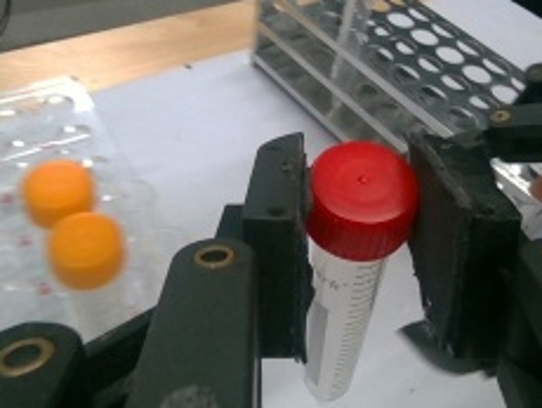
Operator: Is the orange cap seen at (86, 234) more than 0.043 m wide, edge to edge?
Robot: No
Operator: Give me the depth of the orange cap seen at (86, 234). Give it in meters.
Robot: About 0.15 m
